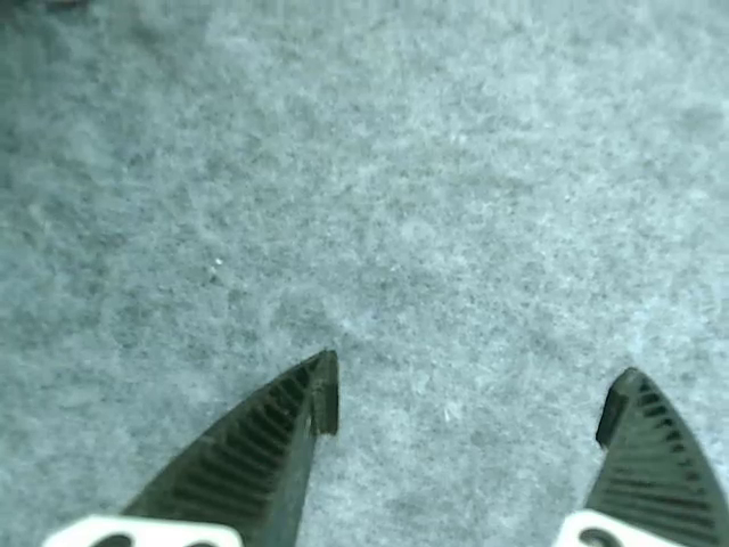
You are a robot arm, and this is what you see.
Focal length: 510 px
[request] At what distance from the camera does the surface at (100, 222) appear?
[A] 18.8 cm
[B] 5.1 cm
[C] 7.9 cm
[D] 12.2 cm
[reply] D
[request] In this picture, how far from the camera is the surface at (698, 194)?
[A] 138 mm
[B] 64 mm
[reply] A
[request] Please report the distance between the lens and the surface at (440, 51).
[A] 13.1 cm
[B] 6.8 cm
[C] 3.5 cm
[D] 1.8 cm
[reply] A
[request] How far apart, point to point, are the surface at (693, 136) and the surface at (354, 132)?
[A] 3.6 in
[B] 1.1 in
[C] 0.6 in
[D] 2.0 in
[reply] A
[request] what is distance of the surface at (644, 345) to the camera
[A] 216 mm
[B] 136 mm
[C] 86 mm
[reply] B
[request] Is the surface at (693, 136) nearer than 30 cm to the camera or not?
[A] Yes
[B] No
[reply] A
